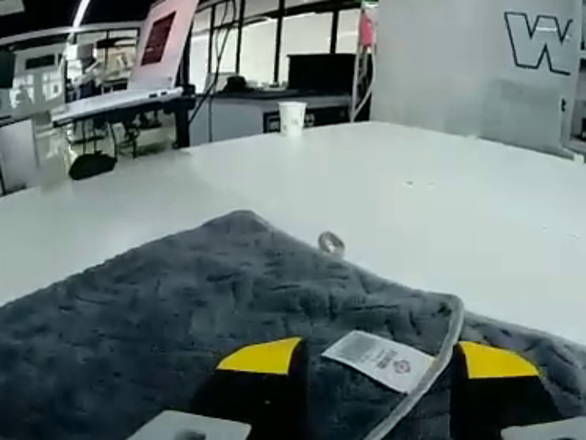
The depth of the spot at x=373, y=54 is 8.2 feet.
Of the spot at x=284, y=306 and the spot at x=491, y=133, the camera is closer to the spot at x=284, y=306.
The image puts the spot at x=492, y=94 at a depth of 5.1 feet.
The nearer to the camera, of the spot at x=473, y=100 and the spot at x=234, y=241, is the spot at x=234, y=241.
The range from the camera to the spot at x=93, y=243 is 1.0 feet.
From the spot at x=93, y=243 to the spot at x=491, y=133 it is 6.5 feet.
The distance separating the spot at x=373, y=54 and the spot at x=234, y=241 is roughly 9.0 feet.
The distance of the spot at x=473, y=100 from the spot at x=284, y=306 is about 8.2 feet.
